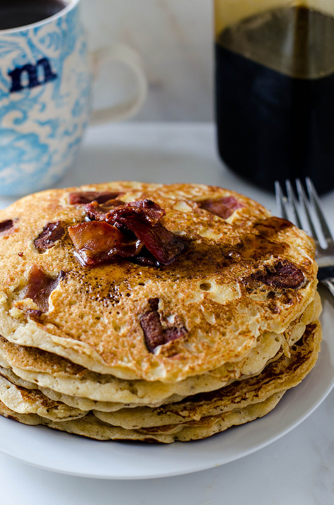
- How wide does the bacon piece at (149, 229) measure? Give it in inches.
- roughly 0.6 inches
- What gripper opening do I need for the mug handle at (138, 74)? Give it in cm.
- Best guess: 3.2 centimetres.
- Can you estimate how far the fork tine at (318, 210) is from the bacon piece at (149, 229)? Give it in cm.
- It's about 11.7 centimetres.
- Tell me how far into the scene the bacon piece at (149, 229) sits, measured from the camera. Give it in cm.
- I'd estimate 37.7 centimetres.
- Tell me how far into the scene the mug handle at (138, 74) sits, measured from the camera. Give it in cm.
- Roughly 52.5 centimetres.
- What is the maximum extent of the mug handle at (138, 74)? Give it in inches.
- About 1.8 inches.
